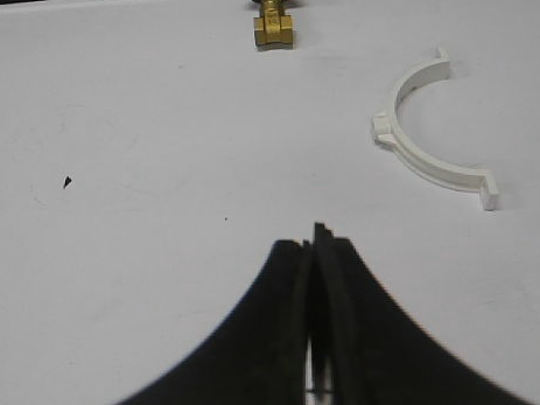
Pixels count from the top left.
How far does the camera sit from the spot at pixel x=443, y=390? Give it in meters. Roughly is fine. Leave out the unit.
0.07
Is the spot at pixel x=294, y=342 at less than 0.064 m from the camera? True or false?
False.
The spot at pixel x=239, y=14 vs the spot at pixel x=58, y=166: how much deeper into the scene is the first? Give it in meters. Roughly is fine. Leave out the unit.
0.09
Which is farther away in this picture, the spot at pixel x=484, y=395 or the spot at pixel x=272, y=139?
spot at pixel x=272, y=139
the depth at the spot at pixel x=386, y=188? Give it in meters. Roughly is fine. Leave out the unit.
0.40
